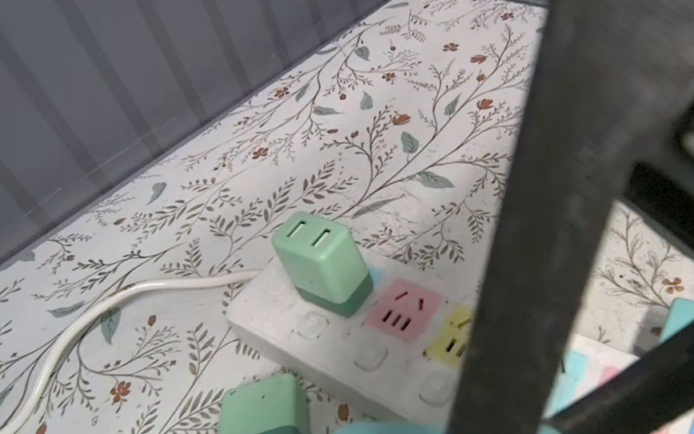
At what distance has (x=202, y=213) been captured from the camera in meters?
0.465

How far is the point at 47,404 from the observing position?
368 millimetres

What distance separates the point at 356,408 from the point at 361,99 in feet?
1.006

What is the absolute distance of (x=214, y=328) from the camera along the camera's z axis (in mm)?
371

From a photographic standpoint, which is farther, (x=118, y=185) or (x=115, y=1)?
(x=118, y=185)

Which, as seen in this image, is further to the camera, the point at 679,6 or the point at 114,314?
the point at 114,314

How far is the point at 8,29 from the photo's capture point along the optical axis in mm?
483

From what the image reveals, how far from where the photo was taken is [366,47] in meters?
0.596

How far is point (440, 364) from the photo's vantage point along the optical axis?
10.30 inches

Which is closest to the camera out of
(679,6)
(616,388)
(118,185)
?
(679,6)

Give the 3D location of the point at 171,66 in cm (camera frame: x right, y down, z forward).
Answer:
(-16.0, -13.1, 57.1)

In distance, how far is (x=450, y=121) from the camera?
45.8 centimetres

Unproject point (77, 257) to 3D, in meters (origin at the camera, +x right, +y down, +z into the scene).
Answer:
(-0.205, 0.033, 0.470)

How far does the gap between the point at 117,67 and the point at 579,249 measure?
1.823 ft

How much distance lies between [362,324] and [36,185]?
367 millimetres

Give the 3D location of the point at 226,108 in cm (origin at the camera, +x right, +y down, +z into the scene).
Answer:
(-12.0, -10.5, 62.1)

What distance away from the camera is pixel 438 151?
43.5 cm

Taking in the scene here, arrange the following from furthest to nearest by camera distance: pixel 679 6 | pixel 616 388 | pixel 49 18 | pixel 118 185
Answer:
pixel 118 185 > pixel 49 18 > pixel 616 388 > pixel 679 6

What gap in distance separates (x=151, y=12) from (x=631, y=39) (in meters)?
0.562

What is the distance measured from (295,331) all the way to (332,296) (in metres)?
0.034

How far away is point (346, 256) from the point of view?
28.4 cm

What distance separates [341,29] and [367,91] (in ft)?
0.603

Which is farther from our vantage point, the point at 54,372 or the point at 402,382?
the point at 54,372
